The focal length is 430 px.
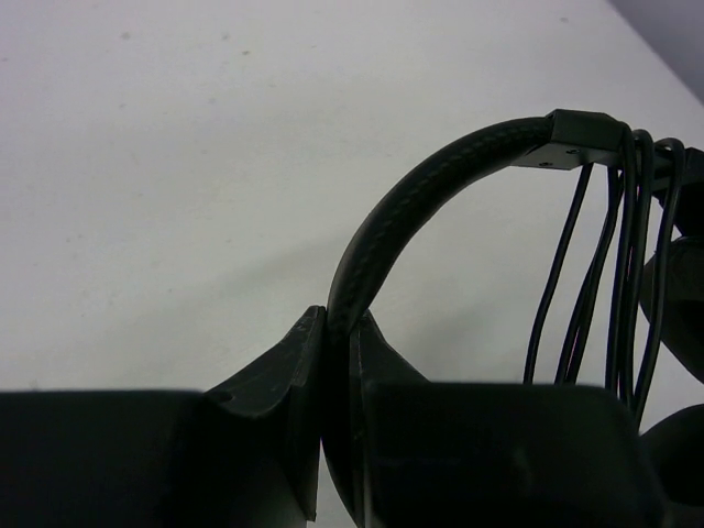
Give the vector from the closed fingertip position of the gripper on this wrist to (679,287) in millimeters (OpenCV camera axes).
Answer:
(134, -9, 18)

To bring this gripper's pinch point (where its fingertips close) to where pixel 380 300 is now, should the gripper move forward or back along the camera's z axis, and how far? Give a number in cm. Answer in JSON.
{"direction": "forward", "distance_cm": 18.5}

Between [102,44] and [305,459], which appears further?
[102,44]

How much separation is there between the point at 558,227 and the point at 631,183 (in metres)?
0.275

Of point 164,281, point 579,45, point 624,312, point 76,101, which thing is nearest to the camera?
point 624,312

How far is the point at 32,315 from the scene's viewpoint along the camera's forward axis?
0.281 meters

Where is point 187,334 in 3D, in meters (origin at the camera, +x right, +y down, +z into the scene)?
(-0.115, 0.045, 0.296)

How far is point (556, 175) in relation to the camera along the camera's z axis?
1.405 ft

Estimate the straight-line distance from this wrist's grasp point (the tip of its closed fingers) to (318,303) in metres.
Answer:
0.176

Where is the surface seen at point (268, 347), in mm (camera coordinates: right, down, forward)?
(-61, 55, 304)

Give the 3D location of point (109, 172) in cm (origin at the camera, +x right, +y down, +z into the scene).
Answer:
(-19.1, -7.6, 33.2)

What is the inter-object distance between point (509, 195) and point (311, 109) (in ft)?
0.664

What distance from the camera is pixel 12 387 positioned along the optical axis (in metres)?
0.262

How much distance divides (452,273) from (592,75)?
34.4 centimetres

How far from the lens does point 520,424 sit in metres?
0.033

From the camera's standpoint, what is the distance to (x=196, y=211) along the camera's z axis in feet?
1.095

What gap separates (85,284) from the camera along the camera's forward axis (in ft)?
0.969

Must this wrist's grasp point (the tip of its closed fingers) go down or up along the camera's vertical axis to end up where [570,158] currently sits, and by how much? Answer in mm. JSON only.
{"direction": "up", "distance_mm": 55}

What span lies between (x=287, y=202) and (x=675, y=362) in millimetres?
360

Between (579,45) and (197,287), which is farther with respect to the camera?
(579,45)

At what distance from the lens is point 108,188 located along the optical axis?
1.071 ft

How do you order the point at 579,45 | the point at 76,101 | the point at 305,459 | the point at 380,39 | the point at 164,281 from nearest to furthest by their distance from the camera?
the point at 305,459 < the point at 164,281 < the point at 76,101 < the point at 380,39 < the point at 579,45

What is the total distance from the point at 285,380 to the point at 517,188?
0.380m

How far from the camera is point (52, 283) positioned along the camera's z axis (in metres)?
0.291

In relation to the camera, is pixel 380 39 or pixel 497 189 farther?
pixel 380 39

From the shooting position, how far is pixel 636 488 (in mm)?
30

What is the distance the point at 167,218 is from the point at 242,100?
0.134m
